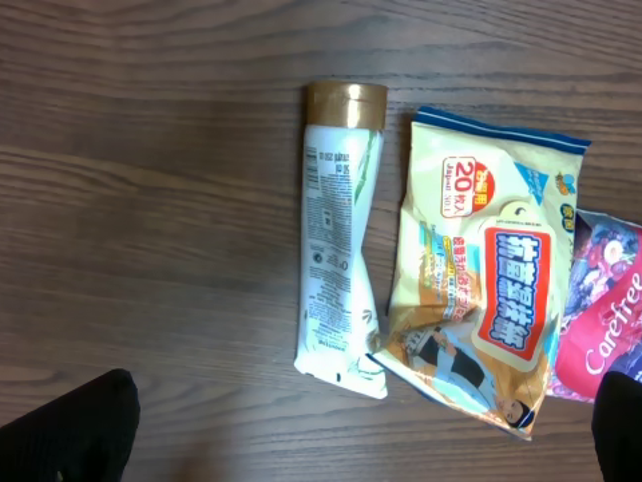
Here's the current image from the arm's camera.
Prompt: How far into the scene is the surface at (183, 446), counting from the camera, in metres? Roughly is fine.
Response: 0.36 metres

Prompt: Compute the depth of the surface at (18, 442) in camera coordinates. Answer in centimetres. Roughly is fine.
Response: 7 centimetres

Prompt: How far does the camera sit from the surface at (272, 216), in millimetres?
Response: 310 millimetres

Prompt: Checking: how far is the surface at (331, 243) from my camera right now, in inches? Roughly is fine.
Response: 11 inches

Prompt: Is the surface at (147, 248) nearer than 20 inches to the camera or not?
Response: Yes

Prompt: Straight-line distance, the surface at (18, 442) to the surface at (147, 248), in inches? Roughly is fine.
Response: 10 inches

